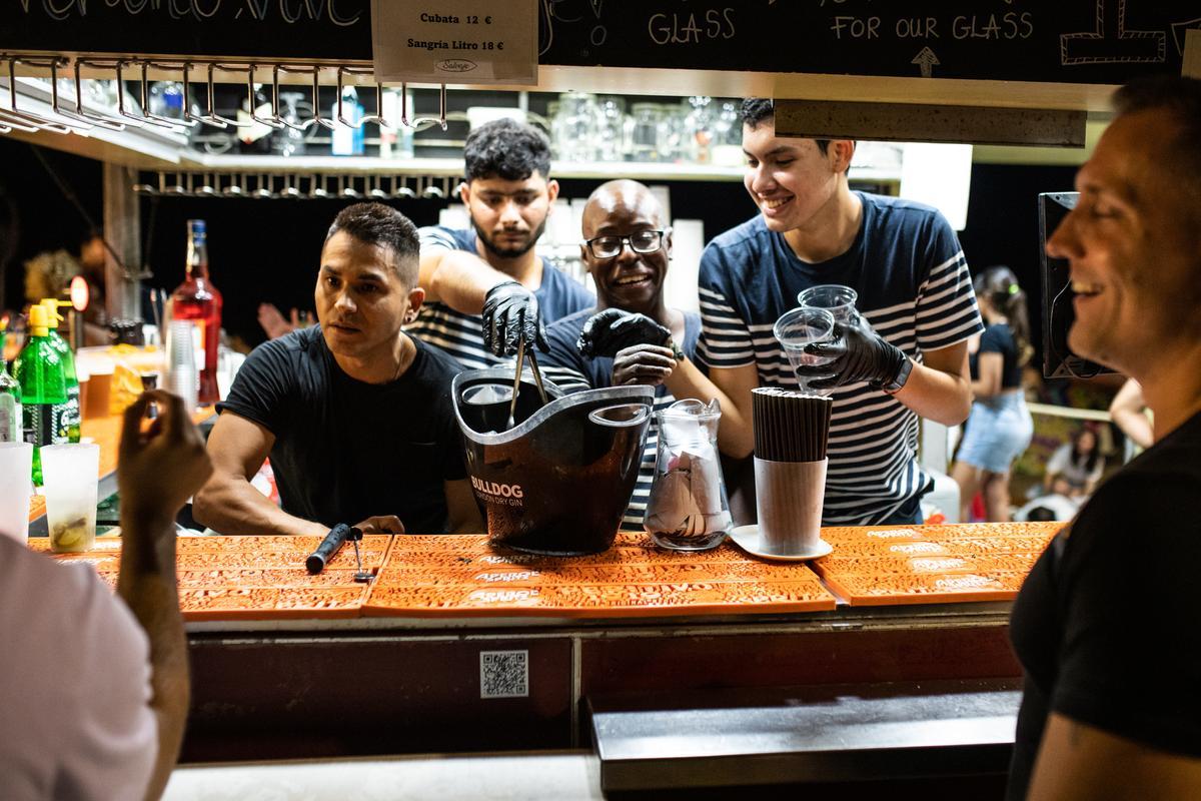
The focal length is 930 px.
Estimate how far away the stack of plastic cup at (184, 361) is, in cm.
310.5
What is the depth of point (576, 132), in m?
3.994
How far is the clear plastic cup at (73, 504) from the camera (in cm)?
150.9
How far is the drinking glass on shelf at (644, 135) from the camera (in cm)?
408.6
